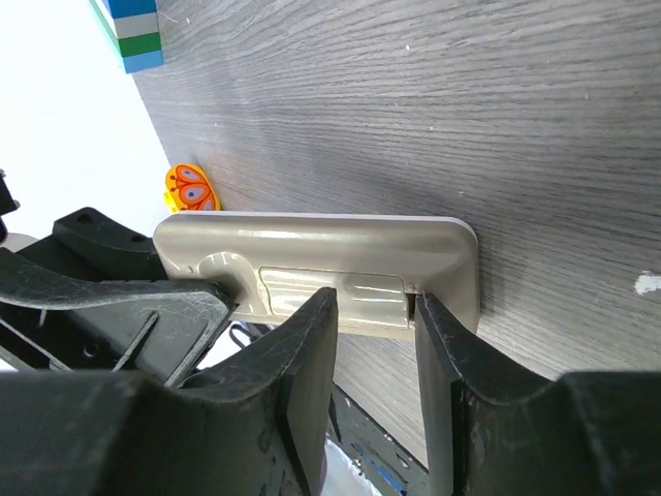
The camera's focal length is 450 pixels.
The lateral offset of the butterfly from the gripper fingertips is 182 mm to the left.
